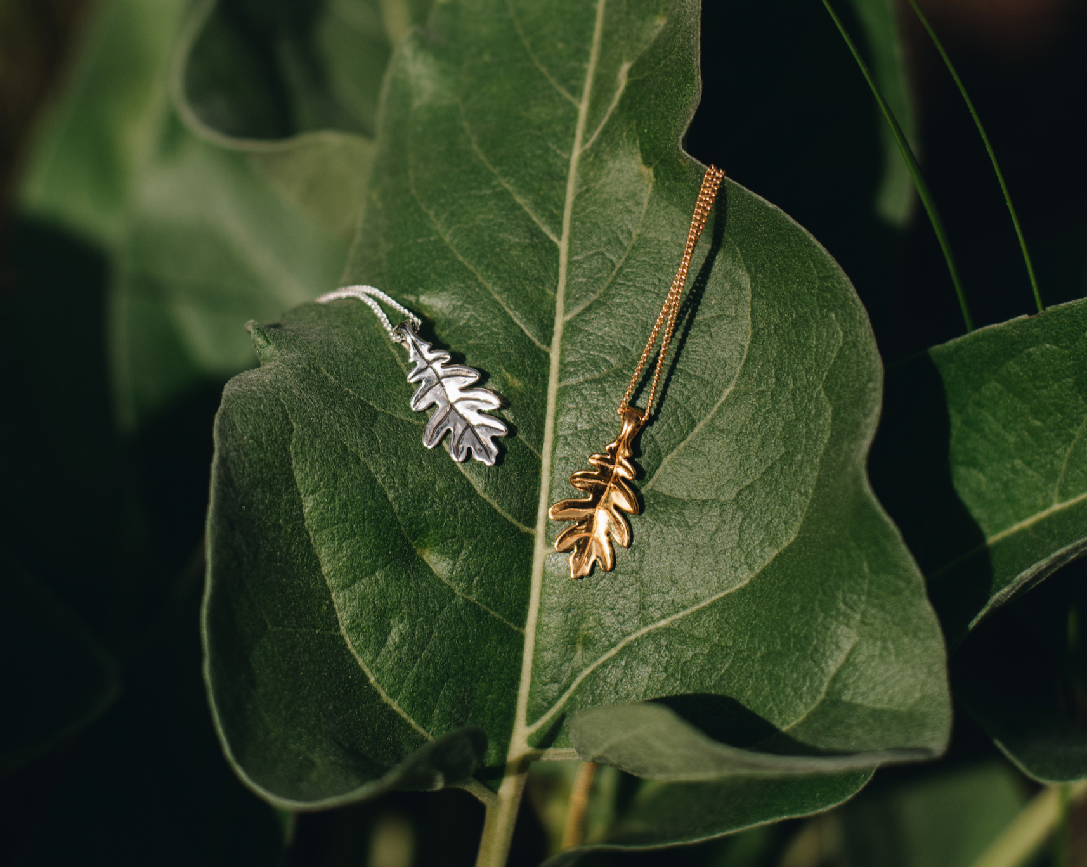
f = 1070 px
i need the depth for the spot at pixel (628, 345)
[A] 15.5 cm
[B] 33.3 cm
A
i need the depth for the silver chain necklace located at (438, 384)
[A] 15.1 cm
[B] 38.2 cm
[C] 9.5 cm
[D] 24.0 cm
A
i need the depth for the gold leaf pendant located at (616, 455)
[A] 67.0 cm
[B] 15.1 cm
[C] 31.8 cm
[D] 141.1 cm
B
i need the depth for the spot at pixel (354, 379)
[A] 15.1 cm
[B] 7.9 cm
A
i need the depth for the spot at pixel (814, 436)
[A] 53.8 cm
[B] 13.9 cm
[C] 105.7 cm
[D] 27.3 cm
B
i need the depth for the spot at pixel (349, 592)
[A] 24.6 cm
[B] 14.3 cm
B
